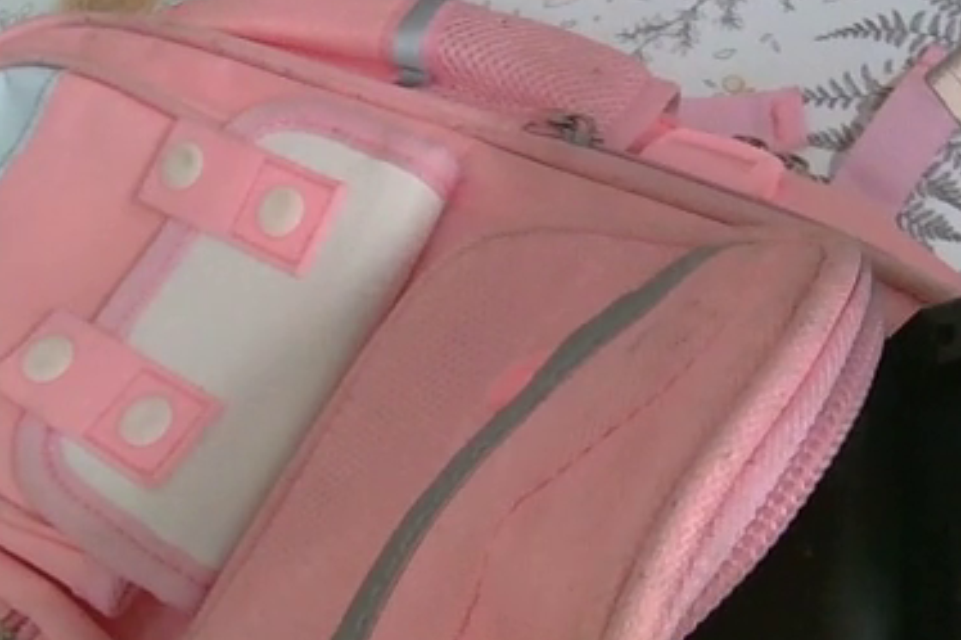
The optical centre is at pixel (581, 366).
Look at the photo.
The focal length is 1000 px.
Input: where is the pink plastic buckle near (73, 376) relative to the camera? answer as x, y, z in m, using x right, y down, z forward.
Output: [-0.124, 0.002, 0.242]
